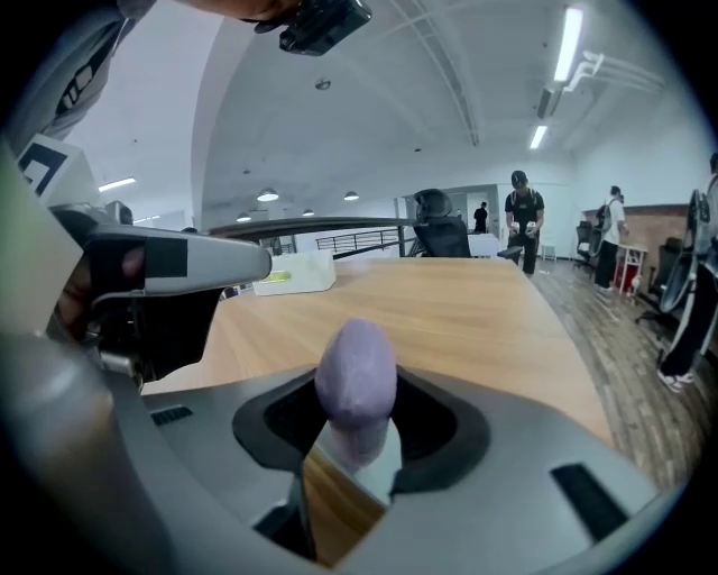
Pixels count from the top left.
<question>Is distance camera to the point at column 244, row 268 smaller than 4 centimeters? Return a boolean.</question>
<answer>False</answer>
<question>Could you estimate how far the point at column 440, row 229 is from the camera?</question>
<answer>0.965 meters.</answer>
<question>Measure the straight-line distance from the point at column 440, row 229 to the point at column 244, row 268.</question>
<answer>1.100 meters.</answer>
